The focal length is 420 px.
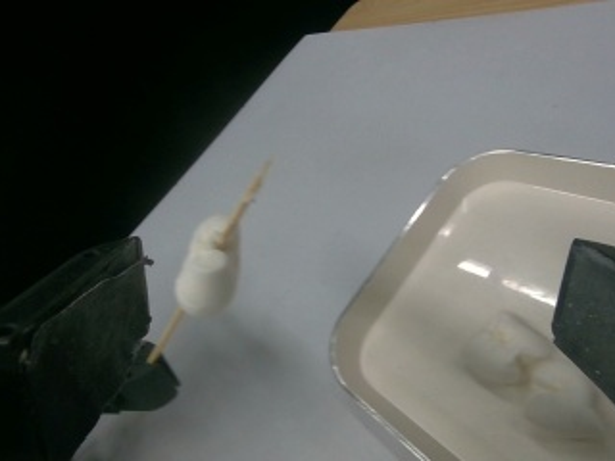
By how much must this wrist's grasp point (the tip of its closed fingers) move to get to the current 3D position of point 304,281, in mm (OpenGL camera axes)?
(-11, -27, -166)

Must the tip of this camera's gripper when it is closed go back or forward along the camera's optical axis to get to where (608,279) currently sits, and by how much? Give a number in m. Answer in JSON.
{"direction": "back", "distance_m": 0.035}

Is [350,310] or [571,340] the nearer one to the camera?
[571,340]

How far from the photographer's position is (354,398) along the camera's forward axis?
0.631ft

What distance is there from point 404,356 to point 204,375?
14.3 centimetres

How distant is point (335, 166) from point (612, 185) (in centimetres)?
18.9

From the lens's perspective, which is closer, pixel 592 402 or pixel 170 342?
pixel 592 402

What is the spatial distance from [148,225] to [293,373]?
298mm

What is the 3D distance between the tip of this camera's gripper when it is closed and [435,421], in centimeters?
11.4

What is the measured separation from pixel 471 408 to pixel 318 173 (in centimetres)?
21.4

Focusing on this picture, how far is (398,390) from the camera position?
0.199 m

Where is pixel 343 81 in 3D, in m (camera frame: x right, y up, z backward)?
(0.035, 0.146, -0.408)

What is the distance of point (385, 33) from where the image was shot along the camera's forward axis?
418 millimetres

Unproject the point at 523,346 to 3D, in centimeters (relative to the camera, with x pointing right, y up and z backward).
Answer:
(8.5, -4.6, -16.5)

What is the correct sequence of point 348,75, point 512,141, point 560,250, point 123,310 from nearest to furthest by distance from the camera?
1. point 123,310
2. point 560,250
3. point 512,141
4. point 348,75

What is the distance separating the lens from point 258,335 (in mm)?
274

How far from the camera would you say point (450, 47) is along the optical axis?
1.116 ft

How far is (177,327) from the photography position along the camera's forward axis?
0.329 metres

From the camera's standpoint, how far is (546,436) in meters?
0.157

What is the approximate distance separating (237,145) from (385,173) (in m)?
0.218

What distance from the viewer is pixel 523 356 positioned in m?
0.164

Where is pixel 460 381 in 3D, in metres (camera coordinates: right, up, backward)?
(0.068, -0.067, -0.186)

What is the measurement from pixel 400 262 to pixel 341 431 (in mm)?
92

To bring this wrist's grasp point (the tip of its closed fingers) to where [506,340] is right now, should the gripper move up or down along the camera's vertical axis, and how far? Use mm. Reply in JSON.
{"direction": "down", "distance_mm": 38}

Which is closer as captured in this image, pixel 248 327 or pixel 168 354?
pixel 248 327

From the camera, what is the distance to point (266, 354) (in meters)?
0.260

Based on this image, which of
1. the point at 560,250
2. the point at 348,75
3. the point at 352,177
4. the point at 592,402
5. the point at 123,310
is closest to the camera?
the point at 123,310
